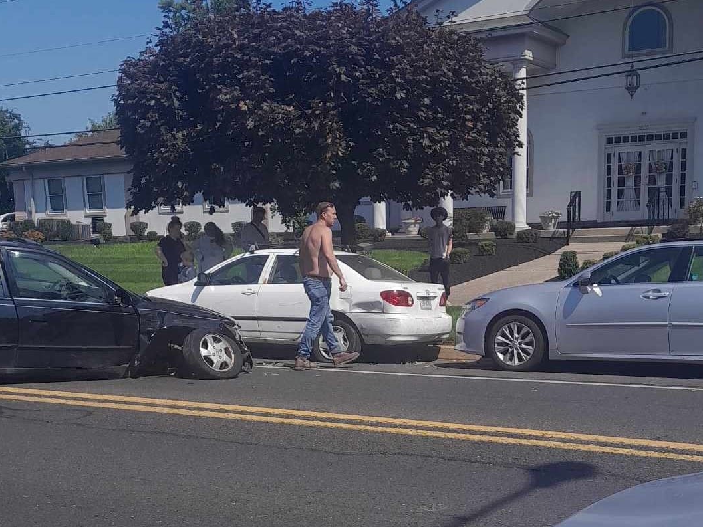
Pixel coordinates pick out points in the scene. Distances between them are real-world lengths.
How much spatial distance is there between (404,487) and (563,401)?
2.92 m

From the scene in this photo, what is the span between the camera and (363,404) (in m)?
7.52

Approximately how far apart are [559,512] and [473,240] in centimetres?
2047

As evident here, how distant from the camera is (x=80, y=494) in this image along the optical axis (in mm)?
5140

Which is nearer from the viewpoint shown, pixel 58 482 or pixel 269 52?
pixel 58 482

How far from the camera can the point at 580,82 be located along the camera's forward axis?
86.2 feet

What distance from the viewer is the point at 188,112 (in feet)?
42.4

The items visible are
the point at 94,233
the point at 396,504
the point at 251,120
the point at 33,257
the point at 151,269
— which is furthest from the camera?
the point at 94,233

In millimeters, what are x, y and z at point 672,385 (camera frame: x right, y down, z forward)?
(3240, 1231, 8285)

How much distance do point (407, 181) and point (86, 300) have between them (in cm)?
579

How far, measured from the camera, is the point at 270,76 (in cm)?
1215

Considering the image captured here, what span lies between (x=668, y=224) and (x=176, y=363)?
1892cm

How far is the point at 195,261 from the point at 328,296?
460 centimetres

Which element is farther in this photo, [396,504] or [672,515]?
[396,504]

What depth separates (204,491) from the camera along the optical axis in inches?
202

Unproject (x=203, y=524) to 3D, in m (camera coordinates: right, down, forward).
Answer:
(-0.81, 1.43, 4.60)

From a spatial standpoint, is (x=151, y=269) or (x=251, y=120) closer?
(x=251, y=120)

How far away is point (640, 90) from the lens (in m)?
25.5

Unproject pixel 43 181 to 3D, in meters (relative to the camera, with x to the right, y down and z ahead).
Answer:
(-15.18, -4.07, 41.74)

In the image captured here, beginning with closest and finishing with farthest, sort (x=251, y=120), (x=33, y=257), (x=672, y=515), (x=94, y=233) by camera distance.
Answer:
(x=672, y=515)
(x=33, y=257)
(x=251, y=120)
(x=94, y=233)

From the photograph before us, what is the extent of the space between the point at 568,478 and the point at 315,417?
247 centimetres

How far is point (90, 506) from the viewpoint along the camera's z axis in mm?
4928

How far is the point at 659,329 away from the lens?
343 inches
